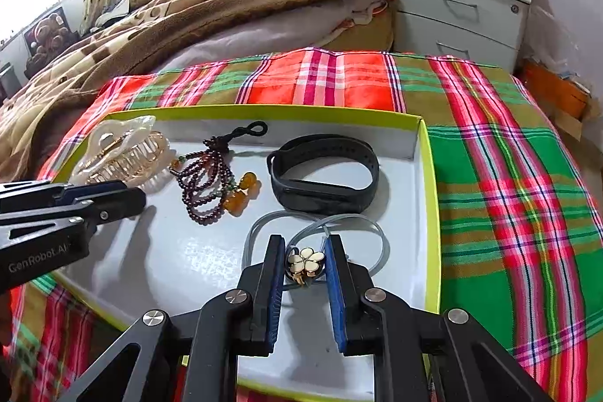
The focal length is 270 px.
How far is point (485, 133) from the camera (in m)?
0.178
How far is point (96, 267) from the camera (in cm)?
13.9
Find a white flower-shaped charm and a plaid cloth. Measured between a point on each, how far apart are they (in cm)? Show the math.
White flower-shaped charm: at (305, 262), depth ≈ 12.0 cm
Plaid cloth: at (528, 257), depth ≈ 11.2 cm
Gap in the image plane ≈ 13.1 cm
Depth gap = 12.0 - 11.2 = 0.8 cm
Total distance = √(gap in the image plane² + depth gap²) = √(13.1² + 0.8²) = 13.1 cm
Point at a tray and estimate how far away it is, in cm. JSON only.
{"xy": [150, 261], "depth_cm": 14.1}
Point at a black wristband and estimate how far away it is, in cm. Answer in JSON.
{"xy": [325, 199], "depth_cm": 14.1}
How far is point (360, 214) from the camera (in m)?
0.145
